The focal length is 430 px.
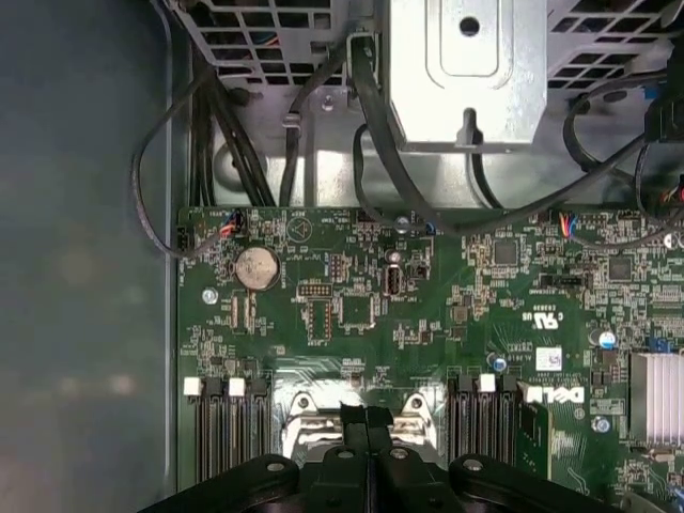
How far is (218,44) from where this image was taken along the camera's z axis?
0.18m

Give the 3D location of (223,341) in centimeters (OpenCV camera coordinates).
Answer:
(-5.8, 3.9, 21.2)

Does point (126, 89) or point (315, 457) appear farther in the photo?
point (126, 89)

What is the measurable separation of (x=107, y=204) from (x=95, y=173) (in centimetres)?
1.2

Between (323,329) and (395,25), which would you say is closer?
(395,25)

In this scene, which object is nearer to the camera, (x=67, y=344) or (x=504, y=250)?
(x=67, y=344)

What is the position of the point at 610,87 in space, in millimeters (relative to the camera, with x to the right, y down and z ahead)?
(131, -85, 202)

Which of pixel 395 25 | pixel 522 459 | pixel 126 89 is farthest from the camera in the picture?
pixel 522 459

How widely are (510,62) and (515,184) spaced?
10.7 centimetres

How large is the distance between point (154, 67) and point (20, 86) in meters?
0.09

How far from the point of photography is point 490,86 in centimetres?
12.9

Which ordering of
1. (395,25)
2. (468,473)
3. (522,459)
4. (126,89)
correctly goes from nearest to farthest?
(468,473) → (395,25) → (126,89) → (522,459)

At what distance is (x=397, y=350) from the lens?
0.696 feet

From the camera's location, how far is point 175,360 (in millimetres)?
210

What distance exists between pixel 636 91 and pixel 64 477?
30.5cm

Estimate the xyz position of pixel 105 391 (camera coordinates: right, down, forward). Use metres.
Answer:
(-0.085, 0.047, 0.151)

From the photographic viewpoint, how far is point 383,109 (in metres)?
0.14

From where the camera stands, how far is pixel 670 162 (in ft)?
0.74

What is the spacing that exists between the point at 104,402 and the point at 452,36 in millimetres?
170

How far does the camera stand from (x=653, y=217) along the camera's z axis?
0.20 meters

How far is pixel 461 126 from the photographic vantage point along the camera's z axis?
0.13 m

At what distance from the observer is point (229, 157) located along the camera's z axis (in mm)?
226

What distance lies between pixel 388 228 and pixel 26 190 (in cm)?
14.7
